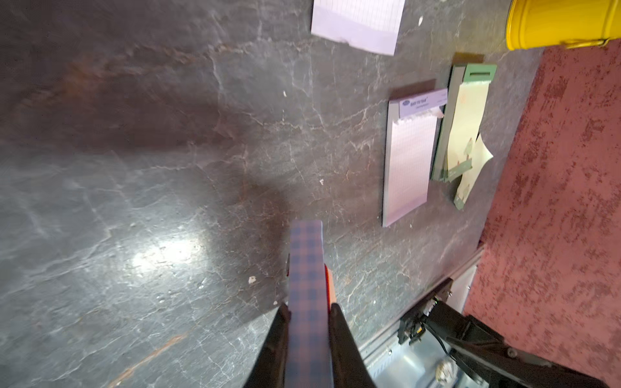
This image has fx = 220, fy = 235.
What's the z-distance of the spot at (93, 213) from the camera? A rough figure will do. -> ~0.12 m
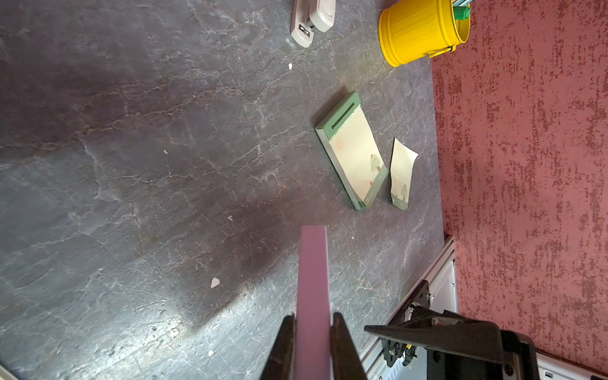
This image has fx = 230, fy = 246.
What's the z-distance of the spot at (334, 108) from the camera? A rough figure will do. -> ~0.33 m
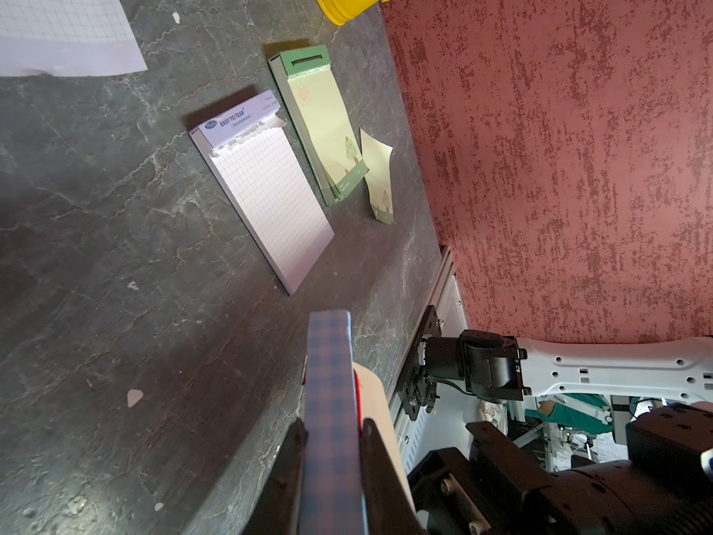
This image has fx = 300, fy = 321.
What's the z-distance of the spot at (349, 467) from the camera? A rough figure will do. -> ~0.07 m
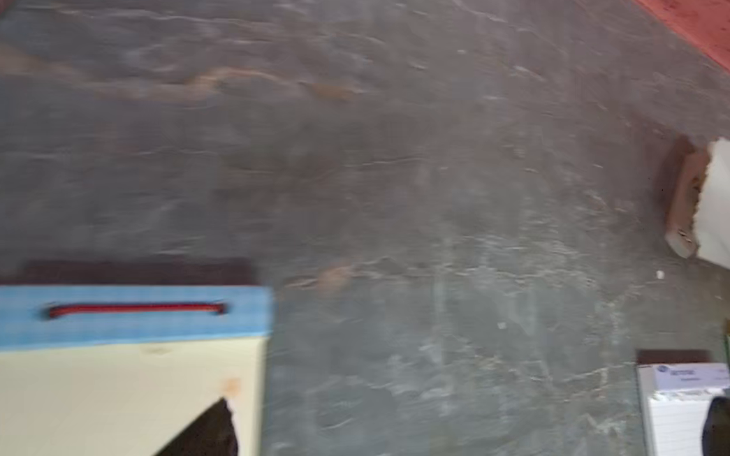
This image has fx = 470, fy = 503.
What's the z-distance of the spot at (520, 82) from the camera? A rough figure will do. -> ~0.34 m
